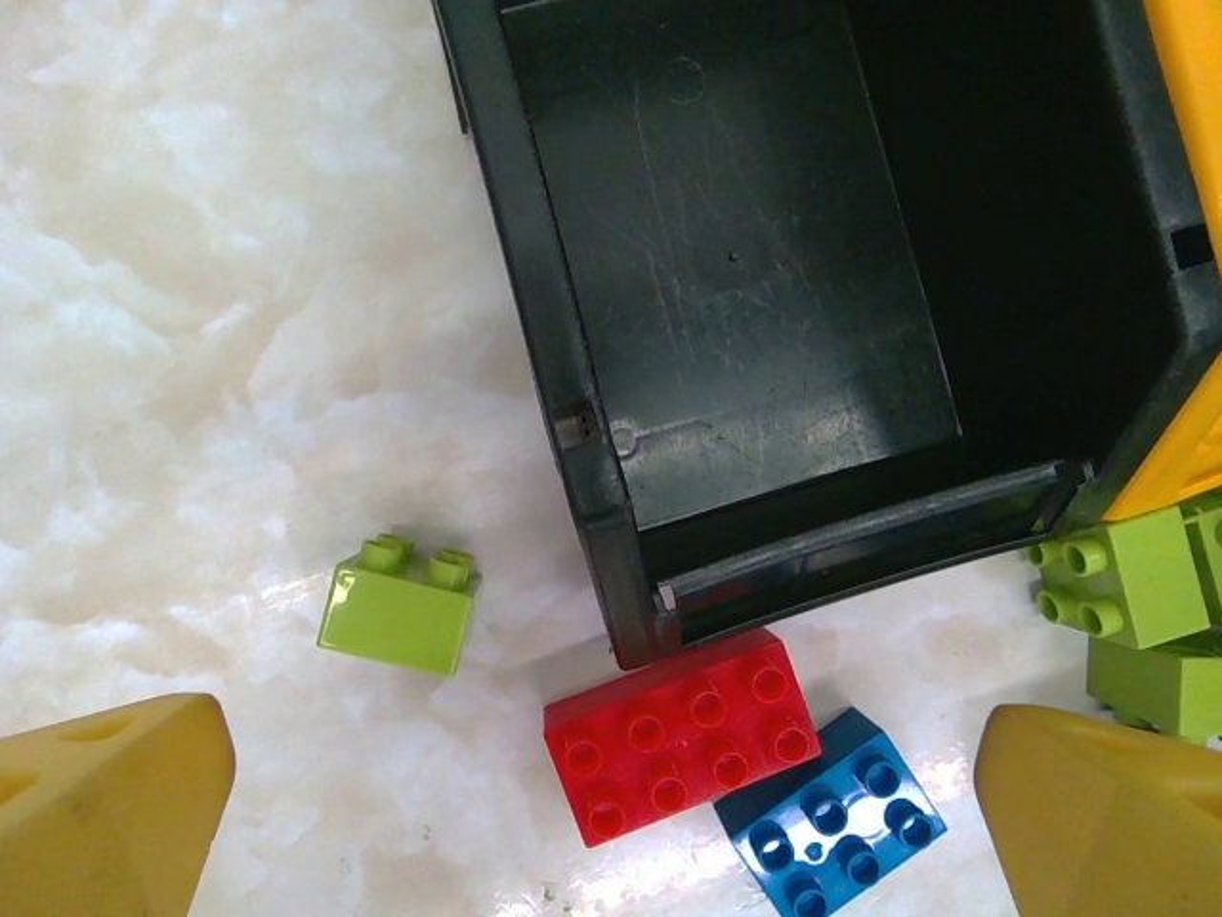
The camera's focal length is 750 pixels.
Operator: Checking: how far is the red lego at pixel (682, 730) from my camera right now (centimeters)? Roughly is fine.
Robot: ~18 cm
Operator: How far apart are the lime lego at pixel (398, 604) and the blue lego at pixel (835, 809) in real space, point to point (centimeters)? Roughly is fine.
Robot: ~12 cm
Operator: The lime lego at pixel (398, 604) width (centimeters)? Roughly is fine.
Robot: ~3 cm
